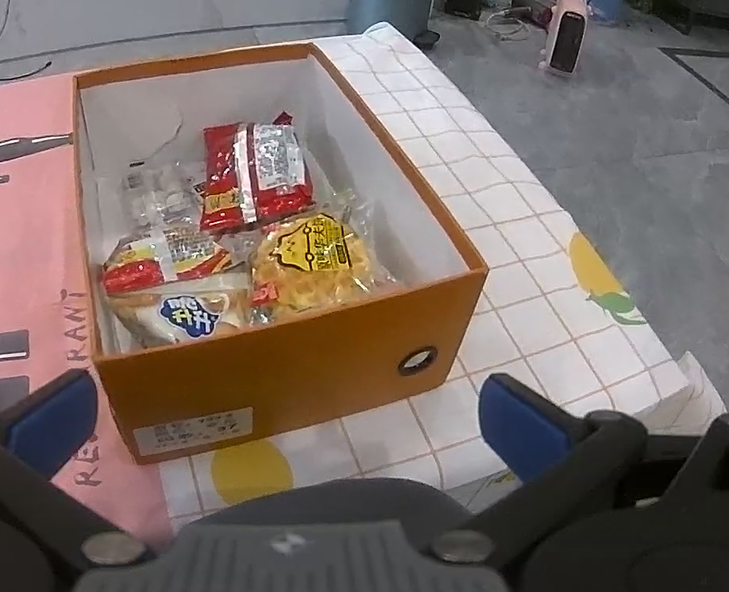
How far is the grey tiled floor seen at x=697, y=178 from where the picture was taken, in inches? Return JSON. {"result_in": 54.9}
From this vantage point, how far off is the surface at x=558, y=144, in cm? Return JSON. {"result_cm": 139.5}
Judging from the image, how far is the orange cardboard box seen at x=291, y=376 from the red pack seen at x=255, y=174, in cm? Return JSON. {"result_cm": 21.0}
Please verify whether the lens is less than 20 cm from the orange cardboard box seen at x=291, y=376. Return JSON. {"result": false}
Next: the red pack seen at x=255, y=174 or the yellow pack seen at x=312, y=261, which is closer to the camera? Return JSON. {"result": "yellow pack"}
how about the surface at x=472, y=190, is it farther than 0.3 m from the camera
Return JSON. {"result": true}
